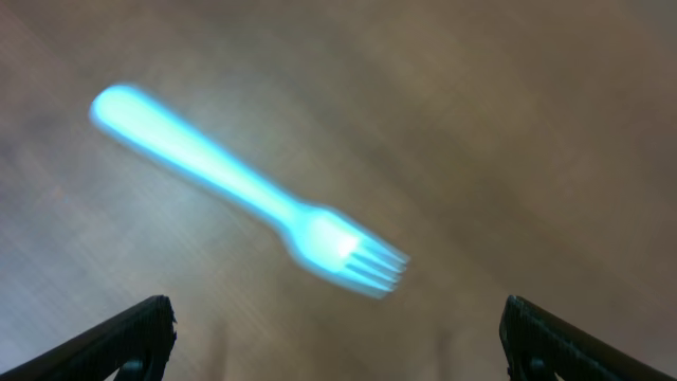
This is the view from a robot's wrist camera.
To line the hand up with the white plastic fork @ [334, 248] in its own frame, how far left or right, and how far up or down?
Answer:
left by 0.1 cm / down by 2.8 cm
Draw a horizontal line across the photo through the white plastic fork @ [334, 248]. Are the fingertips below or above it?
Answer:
below
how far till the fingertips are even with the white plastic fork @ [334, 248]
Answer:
7.0 cm
